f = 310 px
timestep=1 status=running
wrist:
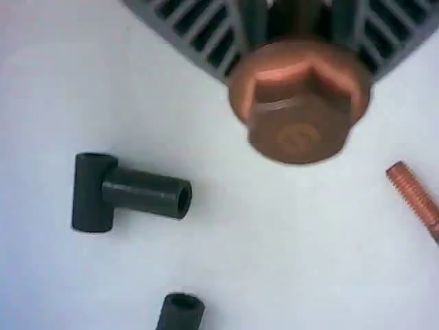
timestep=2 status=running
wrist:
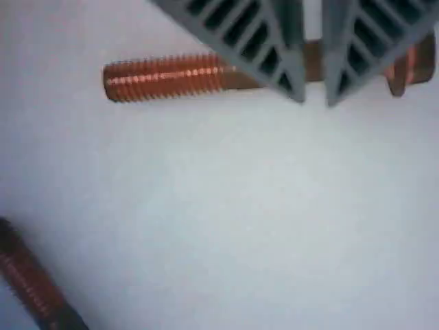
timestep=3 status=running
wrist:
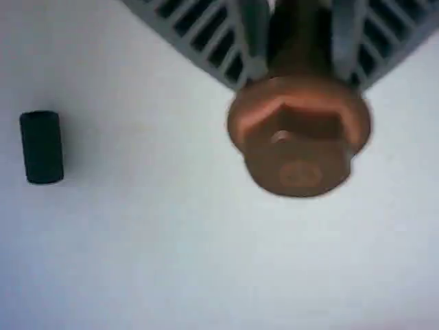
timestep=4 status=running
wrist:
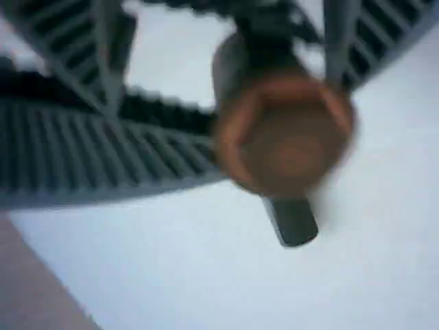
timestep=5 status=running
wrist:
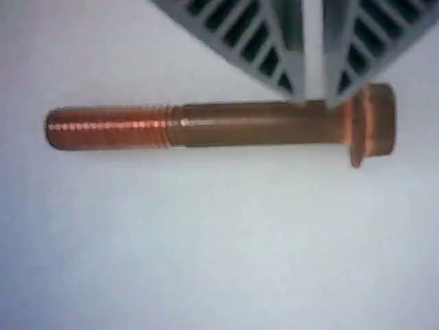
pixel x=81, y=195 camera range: 17 centimetres.
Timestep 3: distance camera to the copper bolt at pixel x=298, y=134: 6 centimetres.
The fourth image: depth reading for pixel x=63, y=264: 20 centimetres.
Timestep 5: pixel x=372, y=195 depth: 16 centimetres.
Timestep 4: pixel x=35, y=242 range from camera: 20 centimetres.
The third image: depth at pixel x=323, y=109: 6 centimetres.
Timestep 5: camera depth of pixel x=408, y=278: 15 centimetres.
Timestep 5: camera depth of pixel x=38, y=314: 16 centimetres.
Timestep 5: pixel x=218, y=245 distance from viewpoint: 16 centimetres.
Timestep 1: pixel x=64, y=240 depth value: 25 centimetres.
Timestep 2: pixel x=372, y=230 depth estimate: 16 centimetres.
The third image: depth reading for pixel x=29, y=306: 27 centimetres.
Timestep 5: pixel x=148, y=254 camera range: 16 centimetres.
